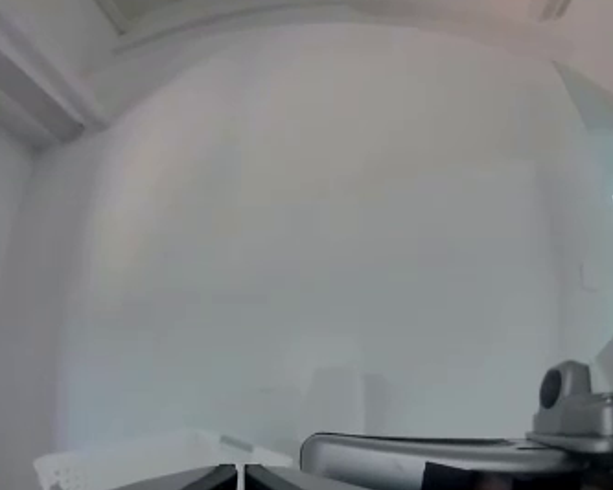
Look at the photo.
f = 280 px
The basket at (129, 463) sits 31 cm from the camera.
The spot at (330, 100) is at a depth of 98 cm.
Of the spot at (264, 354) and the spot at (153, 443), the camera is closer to the spot at (153, 443).
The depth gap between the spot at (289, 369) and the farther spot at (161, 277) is 11 cm.
